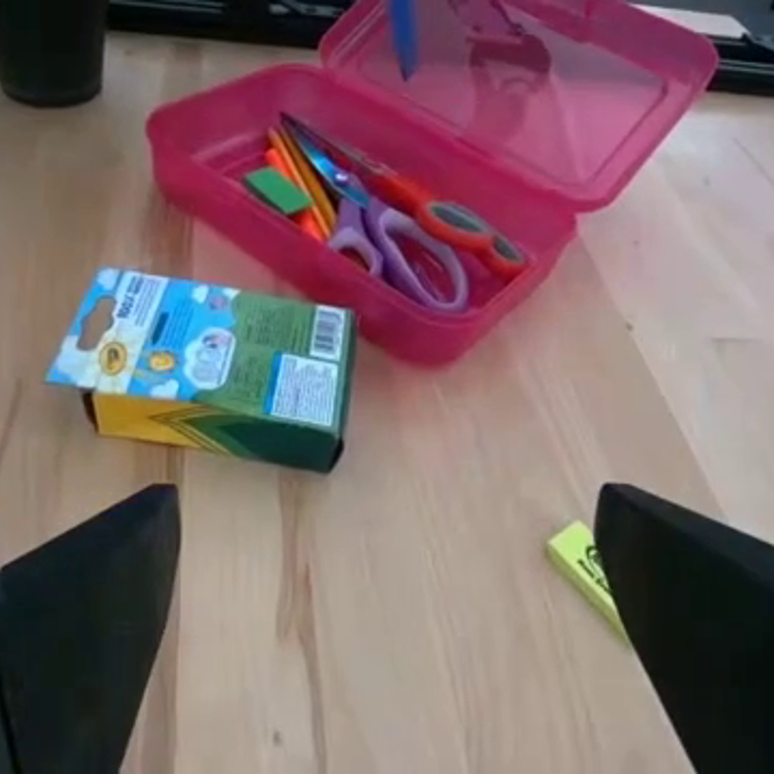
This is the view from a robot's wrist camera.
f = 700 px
How much left-right adjustment before the fingers are lined up with the open case at [491, 130]?
(1) right by 93 mm
(2) left by 93 mm
-> 1
Robot, how far forward along the tool axis is the open case at [491, 130] from your fingertips?
(1) 99 mm
(2) 352 mm
(3) 187 mm
-> 2
